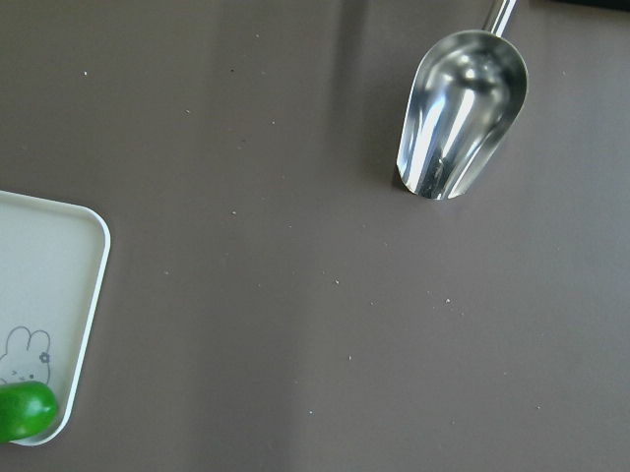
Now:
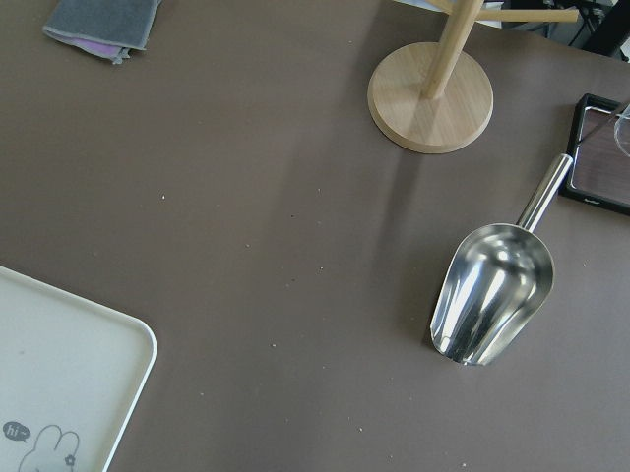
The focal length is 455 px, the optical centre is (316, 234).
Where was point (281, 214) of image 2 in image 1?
[218, 71]
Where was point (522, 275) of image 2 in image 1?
[492, 91]
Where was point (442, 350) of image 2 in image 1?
[413, 189]
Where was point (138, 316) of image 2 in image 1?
[83, 204]
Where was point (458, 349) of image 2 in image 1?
[430, 185]
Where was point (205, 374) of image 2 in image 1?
[166, 252]
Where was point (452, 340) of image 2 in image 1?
[422, 177]
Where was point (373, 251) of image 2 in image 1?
[327, 95]
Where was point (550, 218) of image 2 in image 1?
[522, 23]
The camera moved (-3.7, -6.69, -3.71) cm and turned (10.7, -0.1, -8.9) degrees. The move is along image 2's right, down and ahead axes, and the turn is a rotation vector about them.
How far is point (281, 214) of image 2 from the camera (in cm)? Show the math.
In image 1: (218, 71)
Lens distortion: small
With the camera's turn undone = (218, 71) rotated by (-10.7, 0.1, 8.9) degrees = (242, 149)
Shift in y = 149 - 214 = -65 px
Pixels from centre = 149 - 234 = -85 px
Depth = (focal length · move down - pixels from centre · move ahead) / shift = (455 · (-6.69) - (-85) · (-3.71)) / (-65) = (-3043.95 - 315.35) / (-65) = -3359.3 / (-65) = 51.7 cm
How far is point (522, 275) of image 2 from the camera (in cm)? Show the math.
In image 1: (492, 91)
Lens distortion: small
With the camera's turn undone = (492, 91) rotated by (-10.7, 0.1, 8.9) degrees = (500, 207)
Shift in y = 207 - 275 = -68 px
Pixels from centre = 207 - 234 = -27 px
Depth = (focal length · move down - pixels from centre · move ahead) / shift = (455 · (-6.69) - (-27) · (-3.71)) / (-68) = (-3043.95 - 100.17) / (-68) = -3144.12 / (-68) = 46.2 cm
